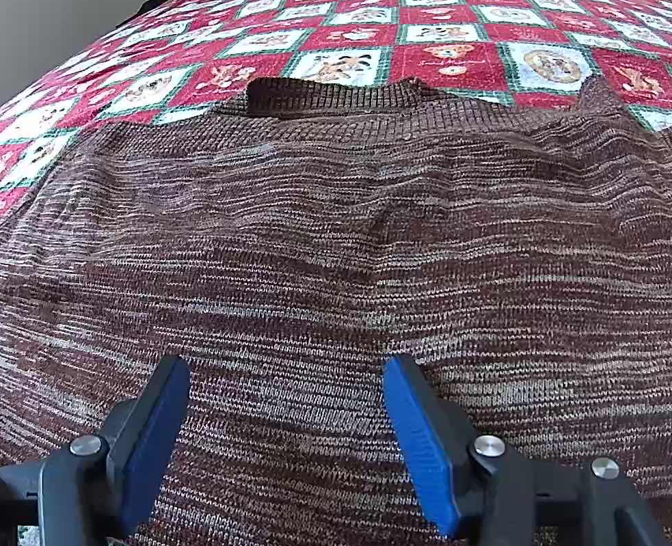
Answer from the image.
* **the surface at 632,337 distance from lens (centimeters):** 10.8
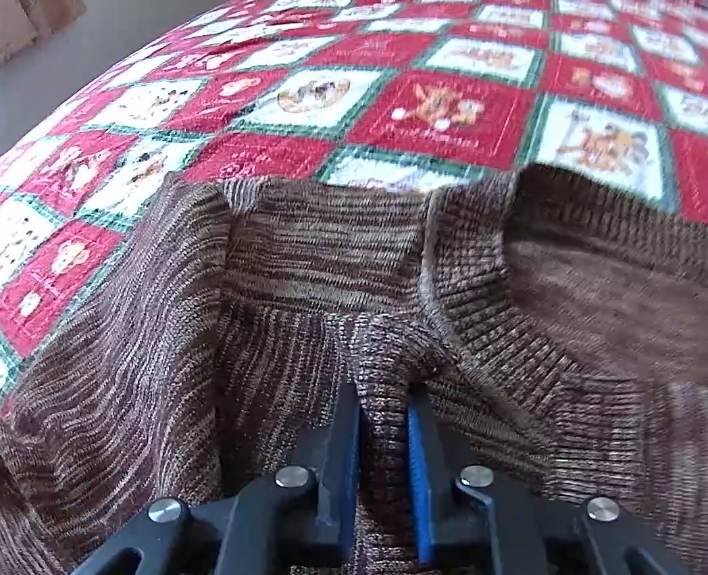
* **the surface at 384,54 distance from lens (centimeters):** 28.7
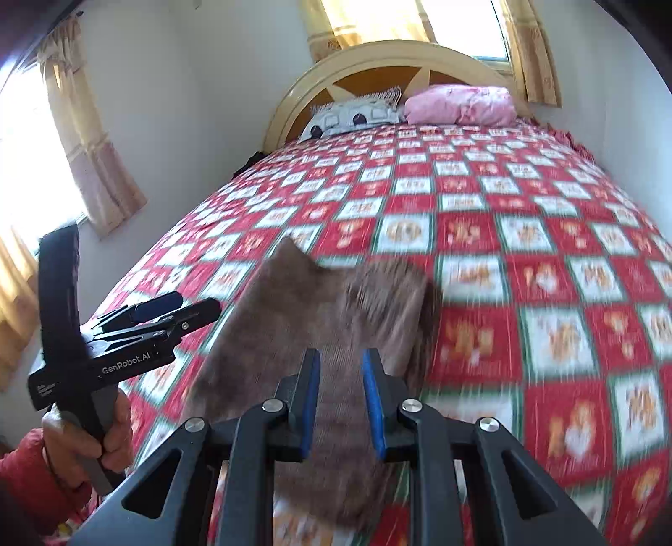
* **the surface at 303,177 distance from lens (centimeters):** 72.2
